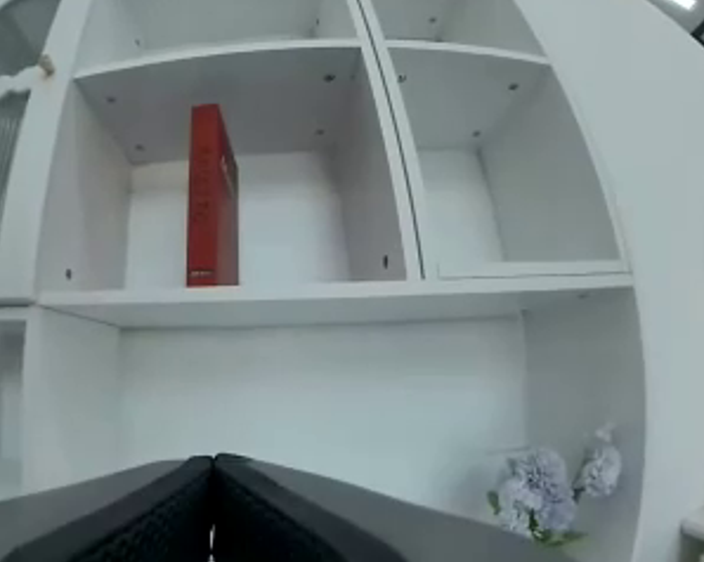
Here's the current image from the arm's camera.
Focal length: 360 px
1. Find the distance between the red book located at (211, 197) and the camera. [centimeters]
About 37.1 centimeters from the camera.
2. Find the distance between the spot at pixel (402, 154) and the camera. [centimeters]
About 39.1 centimeters from the camera.
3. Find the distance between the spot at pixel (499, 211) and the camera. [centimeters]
About 67.0 centimeters from the camera.
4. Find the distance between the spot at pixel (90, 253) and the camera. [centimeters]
About 39.2 centimeters from the camera.
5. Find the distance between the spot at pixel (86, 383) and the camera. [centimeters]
About 36.3 centimeters from the camera.
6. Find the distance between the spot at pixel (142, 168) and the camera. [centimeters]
About 56.5 centimeters from the camera.
